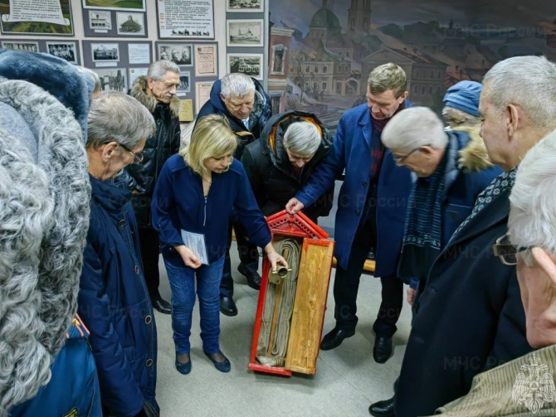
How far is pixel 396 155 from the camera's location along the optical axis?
2.02m

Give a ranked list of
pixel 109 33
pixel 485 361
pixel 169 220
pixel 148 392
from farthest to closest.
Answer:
pixel 109 33 > pixel 169 220 > pixel 148 392 > pixel 485 361

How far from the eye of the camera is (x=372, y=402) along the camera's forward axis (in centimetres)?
260

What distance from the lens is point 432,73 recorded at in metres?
3.88

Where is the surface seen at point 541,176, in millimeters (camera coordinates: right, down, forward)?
(498, -62, 760)

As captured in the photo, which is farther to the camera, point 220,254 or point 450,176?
point 220,254

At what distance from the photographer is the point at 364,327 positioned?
10.9 feet

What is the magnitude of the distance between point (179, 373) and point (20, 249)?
257 centimetres

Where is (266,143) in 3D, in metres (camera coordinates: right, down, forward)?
(-0.08, -0.47, 2.80)

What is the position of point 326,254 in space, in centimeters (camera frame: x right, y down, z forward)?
(30, 29, 250)

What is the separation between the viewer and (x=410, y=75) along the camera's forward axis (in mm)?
3948

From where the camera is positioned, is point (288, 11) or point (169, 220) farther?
point (288, 11)

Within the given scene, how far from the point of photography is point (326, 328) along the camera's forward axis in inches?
129

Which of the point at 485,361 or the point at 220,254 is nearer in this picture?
the point at 485,361

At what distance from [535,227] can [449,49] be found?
141 inches

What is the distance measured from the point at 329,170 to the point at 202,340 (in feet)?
5.14

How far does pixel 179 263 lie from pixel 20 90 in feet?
6.36

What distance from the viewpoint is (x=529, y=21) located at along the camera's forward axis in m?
3.48

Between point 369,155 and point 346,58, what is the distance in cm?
200

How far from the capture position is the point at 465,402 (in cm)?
82

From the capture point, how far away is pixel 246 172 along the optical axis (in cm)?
300

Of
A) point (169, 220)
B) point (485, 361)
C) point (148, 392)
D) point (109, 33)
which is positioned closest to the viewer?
point (485, 361)

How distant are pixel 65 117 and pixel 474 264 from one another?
4.28 feet
